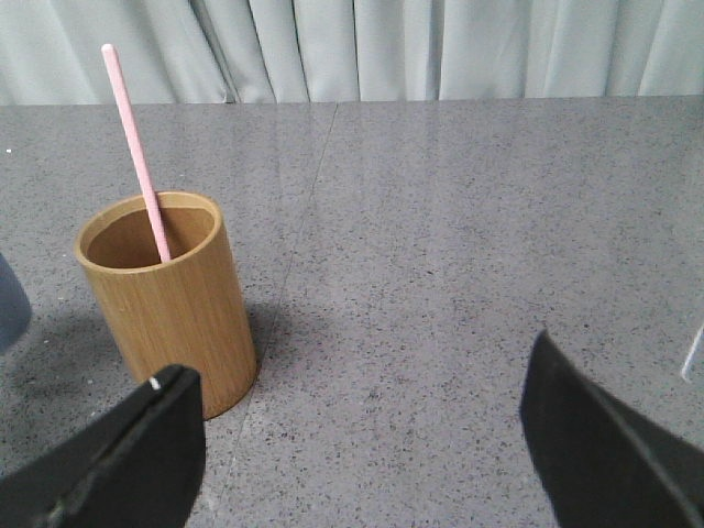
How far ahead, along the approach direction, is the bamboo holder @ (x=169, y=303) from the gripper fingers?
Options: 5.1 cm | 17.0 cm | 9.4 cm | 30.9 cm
17.0 cm

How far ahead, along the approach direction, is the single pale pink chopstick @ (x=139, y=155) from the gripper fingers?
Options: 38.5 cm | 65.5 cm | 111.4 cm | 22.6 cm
22.6 cm

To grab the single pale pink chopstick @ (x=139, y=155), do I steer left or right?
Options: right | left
left

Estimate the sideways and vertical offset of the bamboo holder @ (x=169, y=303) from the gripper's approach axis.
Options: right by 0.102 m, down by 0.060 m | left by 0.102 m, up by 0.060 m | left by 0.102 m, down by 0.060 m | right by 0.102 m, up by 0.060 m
left by 0.102 m, down by 0.060 m

